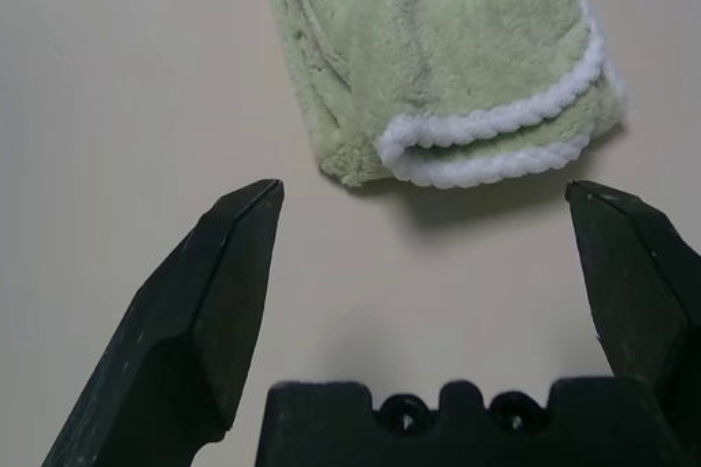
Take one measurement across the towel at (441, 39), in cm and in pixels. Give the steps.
Physical size ≈ 13.8 cm
Endpoints: (284, 58), (596, 21)
Size in pixels = √((596 - 284)² + (58 - 21)²) = 314 px
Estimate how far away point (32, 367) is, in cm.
17.3
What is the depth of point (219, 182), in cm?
21.6
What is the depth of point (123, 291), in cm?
18.8
